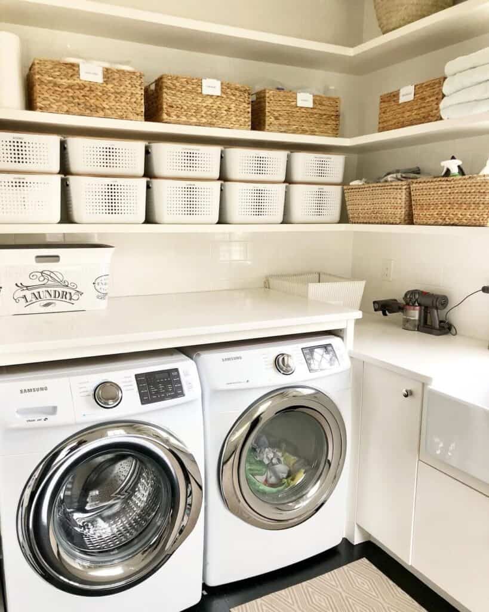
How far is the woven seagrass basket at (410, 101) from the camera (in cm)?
225.0
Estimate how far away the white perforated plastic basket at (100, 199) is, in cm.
208.8
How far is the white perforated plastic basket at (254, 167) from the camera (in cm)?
237.1
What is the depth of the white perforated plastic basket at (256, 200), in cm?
239.6
